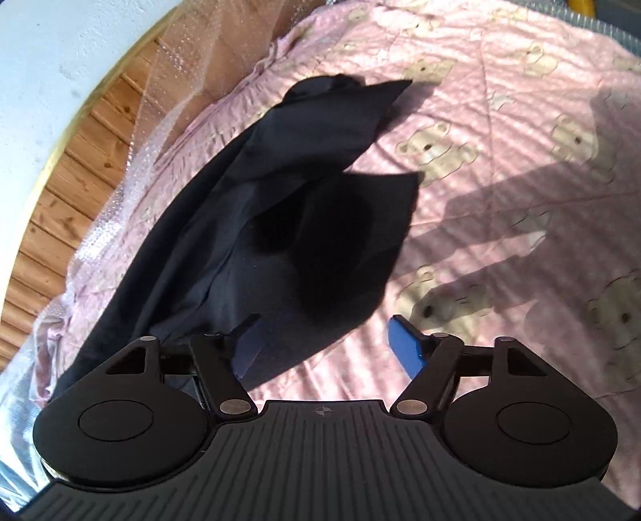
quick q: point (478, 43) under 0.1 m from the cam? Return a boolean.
False
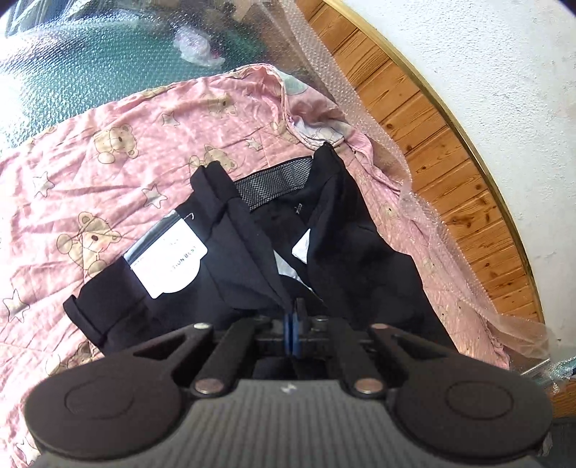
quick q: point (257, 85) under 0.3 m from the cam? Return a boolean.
False
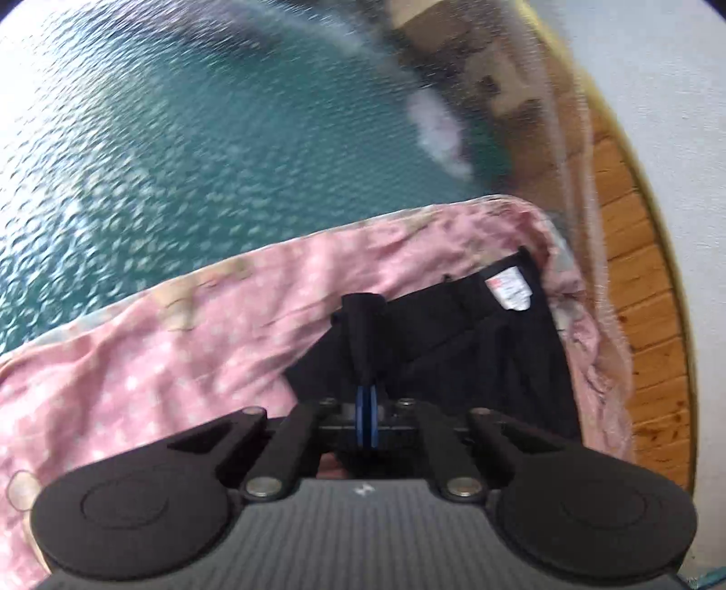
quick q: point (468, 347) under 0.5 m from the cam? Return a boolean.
True
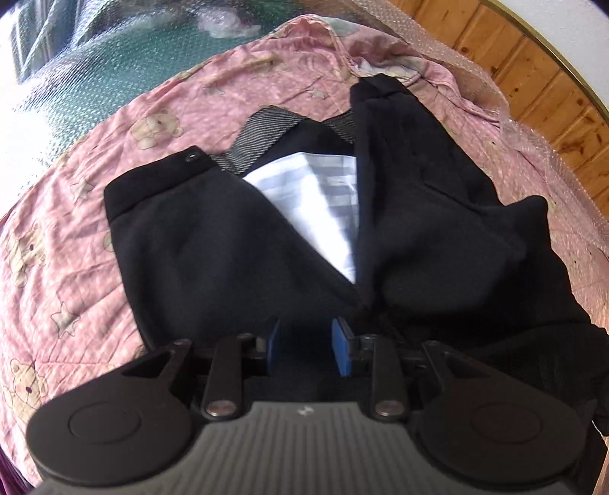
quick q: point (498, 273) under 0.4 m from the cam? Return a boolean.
True
